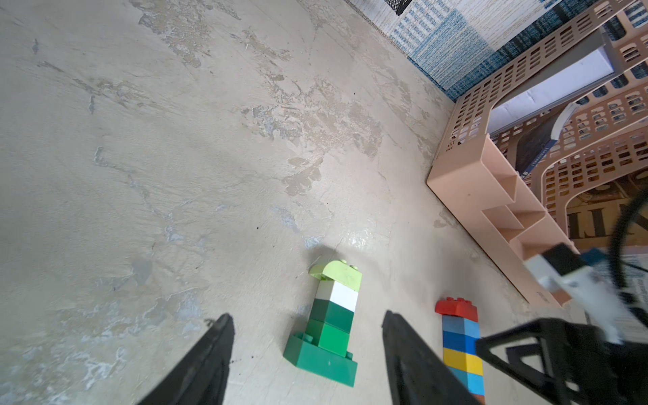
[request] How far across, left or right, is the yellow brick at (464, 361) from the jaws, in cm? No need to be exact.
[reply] 19cm right
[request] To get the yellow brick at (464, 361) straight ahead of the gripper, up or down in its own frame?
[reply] down
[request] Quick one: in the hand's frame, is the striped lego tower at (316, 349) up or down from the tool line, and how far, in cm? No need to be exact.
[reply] 11cm down
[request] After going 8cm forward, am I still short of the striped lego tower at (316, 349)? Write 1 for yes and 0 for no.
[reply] 0
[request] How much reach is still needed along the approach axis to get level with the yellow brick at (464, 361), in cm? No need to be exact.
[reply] approximately 10cm
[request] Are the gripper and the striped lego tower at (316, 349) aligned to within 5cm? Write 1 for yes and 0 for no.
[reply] 0
